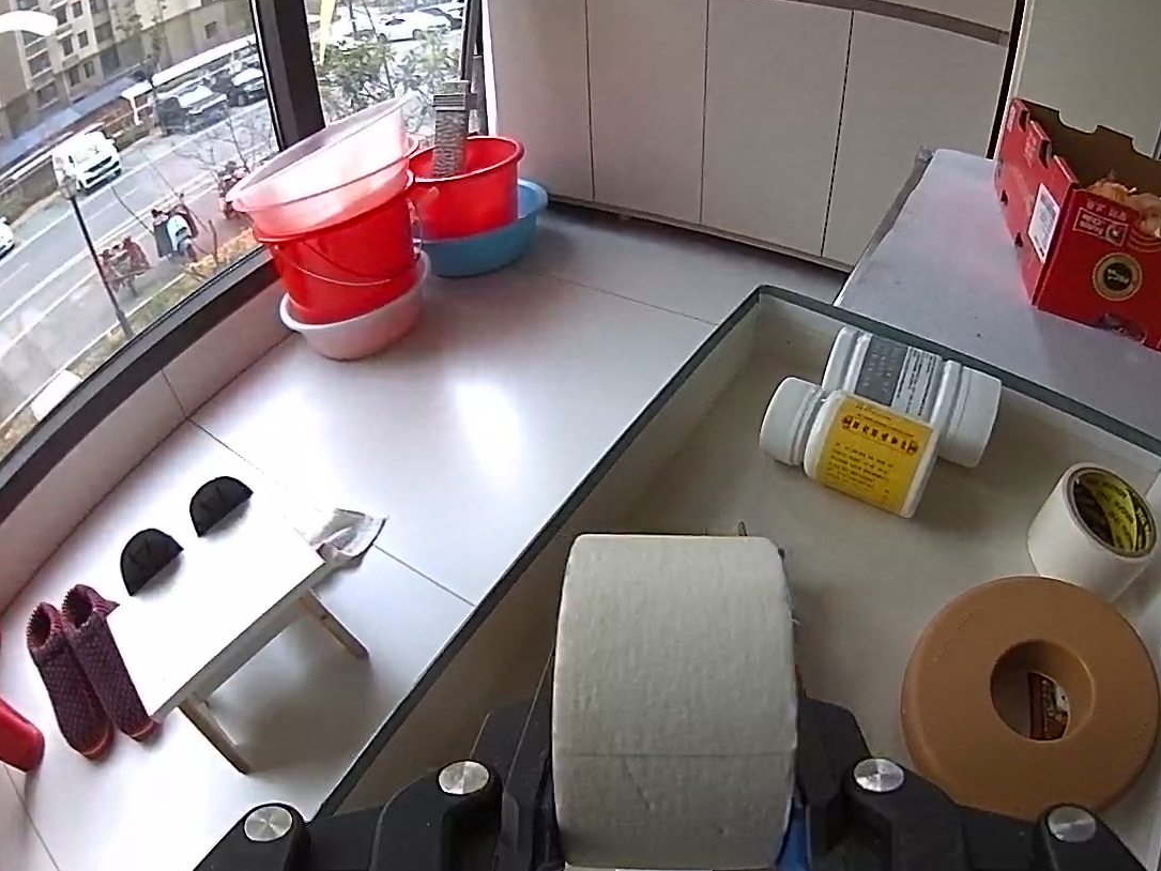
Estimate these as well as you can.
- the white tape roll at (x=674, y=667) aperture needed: 0.029 meters
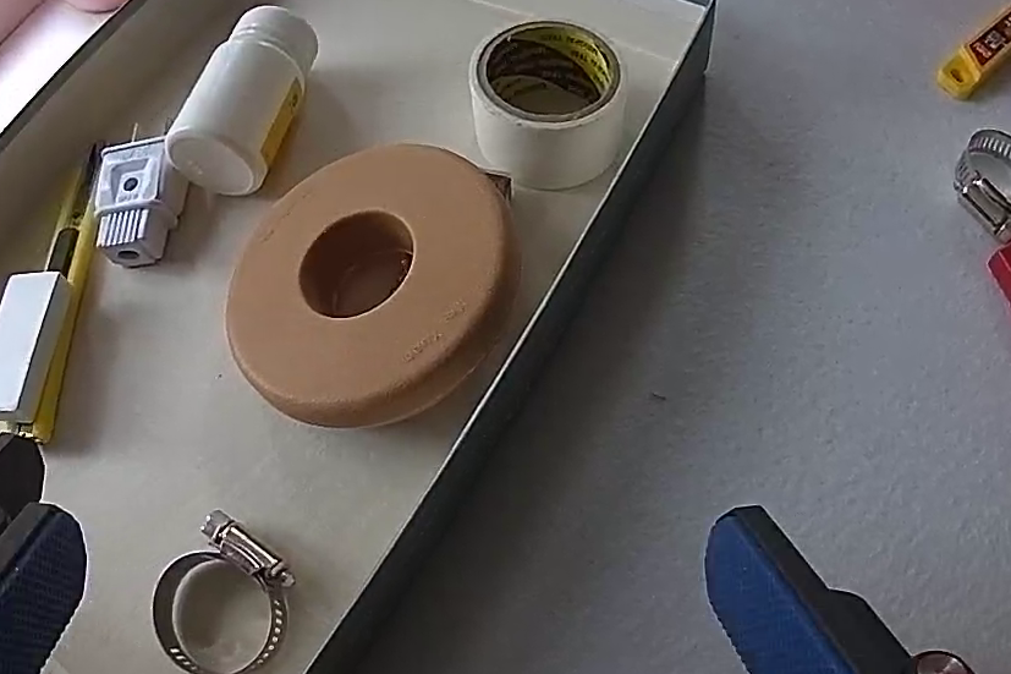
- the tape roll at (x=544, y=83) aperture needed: 0.043 meters
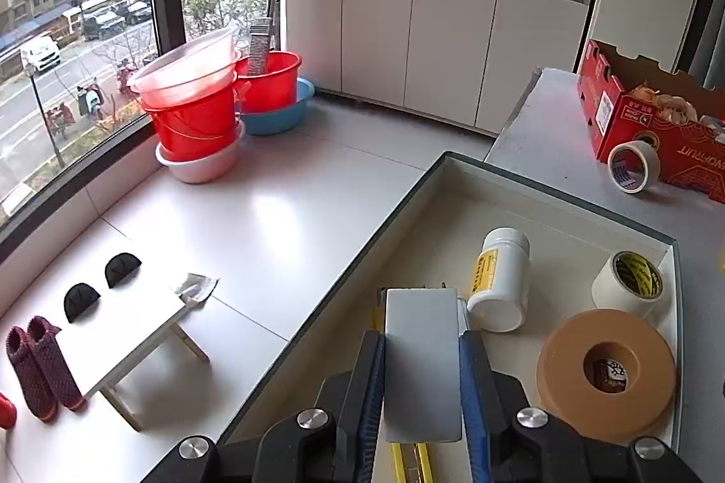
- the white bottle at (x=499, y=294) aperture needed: 0.033 meters
